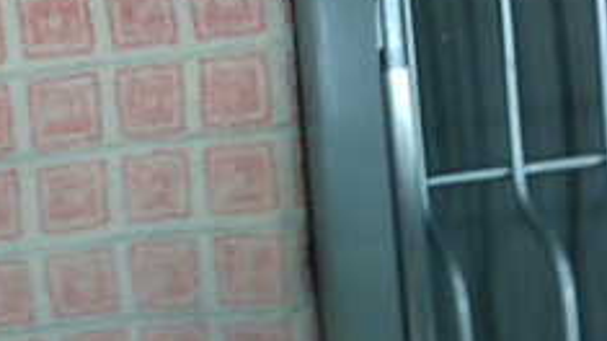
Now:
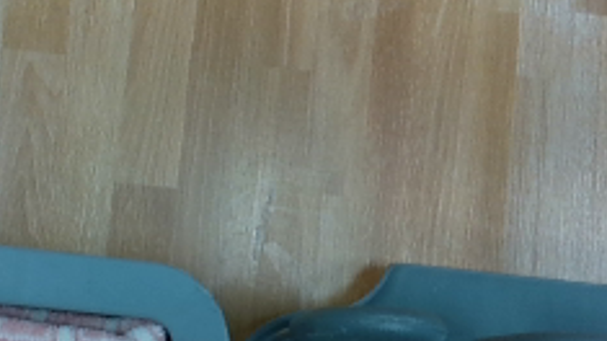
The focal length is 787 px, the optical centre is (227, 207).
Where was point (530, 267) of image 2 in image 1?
out of view
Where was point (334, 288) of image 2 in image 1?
out of view
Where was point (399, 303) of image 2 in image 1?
out of view
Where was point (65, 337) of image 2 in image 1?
out of view
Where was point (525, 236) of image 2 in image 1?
out of view
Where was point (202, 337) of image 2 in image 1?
out of view
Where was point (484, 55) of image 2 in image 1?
out of view
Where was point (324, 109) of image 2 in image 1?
out of view
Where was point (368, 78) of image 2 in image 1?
out of view
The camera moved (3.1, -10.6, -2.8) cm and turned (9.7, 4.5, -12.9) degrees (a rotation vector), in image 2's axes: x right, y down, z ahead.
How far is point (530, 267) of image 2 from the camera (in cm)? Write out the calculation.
In image 1: out of view, so can't triangulate
Depth by eye ≈ 35.5 cm
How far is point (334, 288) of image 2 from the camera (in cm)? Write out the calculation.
In image 1: out of view, so can't triangulate
Depth by eye ≈ 34.6 cm
